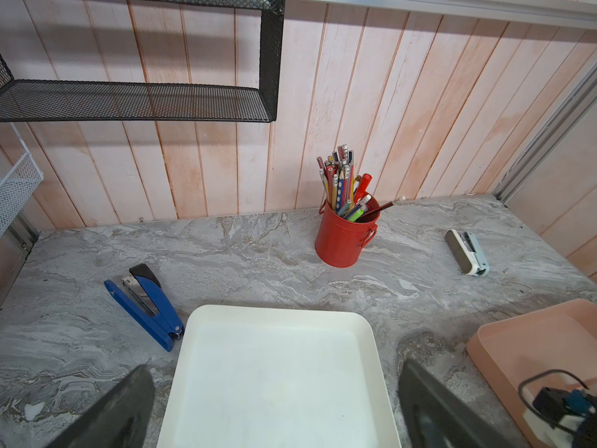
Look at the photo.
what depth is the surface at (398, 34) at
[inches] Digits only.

17.4

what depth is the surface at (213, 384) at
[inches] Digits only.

12.6

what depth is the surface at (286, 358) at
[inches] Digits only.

14.1

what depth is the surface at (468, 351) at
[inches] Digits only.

16.3

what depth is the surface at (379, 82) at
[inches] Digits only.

19.1

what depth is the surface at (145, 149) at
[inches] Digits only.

17.0

